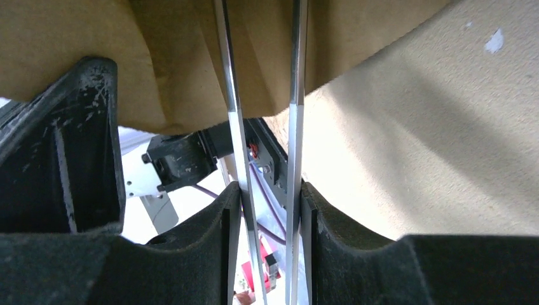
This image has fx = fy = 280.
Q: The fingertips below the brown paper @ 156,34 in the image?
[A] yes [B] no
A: [A] yes
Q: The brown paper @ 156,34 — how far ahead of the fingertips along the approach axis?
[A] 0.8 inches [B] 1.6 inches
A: [B] 1.6 inches
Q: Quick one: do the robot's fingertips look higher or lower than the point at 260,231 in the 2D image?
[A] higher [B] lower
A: [A] higher
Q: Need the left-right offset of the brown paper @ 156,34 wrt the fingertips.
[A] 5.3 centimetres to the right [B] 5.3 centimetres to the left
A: [B] 5.3 centimetres to the left
